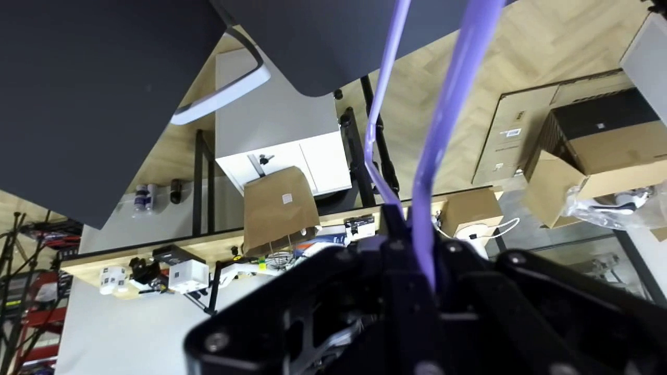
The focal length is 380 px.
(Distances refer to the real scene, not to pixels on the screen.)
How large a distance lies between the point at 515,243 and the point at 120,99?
4.787 metres

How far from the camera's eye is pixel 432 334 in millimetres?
80

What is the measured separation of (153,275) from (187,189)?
834mm

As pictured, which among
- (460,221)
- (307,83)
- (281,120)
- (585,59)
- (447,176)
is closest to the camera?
(307,83)

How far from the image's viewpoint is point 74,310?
7.205ft

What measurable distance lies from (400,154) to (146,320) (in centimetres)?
183.0

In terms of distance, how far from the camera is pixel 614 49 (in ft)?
6.652

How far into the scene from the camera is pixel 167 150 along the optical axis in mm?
2188

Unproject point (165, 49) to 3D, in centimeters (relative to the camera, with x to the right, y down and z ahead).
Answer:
(-40.4, -33.4, 91.0)

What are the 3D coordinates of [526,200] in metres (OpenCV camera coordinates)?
(1.391, 0.078, 2.792)

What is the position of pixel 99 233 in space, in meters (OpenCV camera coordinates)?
(-1.460, 0.270, 2.374)

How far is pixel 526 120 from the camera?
241.3cm

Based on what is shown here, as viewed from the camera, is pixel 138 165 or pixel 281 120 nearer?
pixel 138 165

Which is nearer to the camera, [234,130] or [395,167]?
[234,130]

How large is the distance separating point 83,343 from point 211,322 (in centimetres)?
254.0

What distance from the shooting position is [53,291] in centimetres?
290.1

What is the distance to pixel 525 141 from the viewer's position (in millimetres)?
2636

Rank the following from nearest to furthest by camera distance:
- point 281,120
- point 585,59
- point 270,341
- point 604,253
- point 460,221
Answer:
point 270,341
point 281,120
point 460,221
point 585,59
point 604,253

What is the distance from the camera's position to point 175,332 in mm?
2029

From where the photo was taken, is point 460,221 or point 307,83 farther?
point 460,221

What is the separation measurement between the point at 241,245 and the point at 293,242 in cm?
43.1

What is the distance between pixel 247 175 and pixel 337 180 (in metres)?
0.379

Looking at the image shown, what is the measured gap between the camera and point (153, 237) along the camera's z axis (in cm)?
229.9
